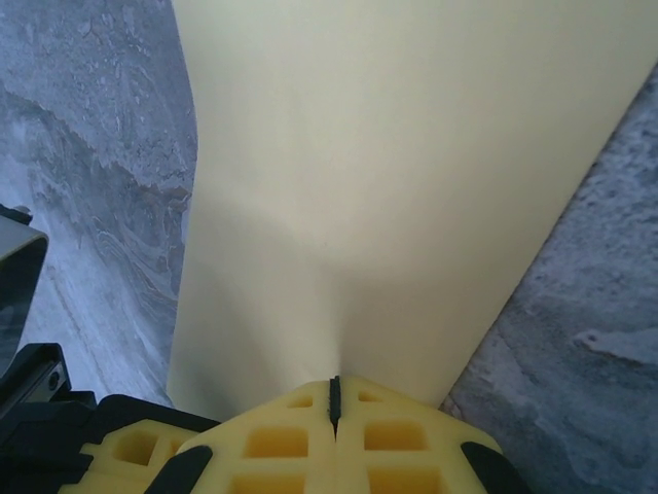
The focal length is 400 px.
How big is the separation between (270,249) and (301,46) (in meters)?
0.048

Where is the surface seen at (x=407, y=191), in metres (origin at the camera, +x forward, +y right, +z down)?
(0.074, 0.014, -0.010)

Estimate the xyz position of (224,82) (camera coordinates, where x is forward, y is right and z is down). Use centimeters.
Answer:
(10.6, -2.8, -4.3)

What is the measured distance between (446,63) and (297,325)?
0.069 metres

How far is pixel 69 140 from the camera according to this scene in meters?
0.202

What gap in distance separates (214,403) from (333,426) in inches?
3.52

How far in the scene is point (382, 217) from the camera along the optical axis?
0.078 meters

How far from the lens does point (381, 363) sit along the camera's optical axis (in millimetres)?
86

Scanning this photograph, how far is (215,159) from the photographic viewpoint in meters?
0.114

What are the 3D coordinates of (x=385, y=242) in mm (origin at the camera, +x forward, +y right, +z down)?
(79, 11, -1)

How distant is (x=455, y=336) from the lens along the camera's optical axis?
0.073m

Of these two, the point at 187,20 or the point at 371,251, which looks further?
the point at 187,20

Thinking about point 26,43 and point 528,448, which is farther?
point 26,43

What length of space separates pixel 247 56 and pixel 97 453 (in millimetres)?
108

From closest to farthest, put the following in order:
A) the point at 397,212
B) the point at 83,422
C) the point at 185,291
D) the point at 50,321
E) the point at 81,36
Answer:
the point at 397,212, the point at 83,422, the point at 185,291, the point at 81,36, the point at 50,321

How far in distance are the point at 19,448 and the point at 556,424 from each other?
12.0cm

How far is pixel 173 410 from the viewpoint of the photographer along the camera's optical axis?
125 mm

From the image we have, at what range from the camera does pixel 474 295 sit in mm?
69

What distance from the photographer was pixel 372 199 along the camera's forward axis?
7.9 cm

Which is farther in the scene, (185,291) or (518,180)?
(185,291)

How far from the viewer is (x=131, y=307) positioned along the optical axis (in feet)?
0.609

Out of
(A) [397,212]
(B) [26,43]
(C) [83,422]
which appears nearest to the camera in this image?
(A) [397,212]

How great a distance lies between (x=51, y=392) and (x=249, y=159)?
0.352 ft
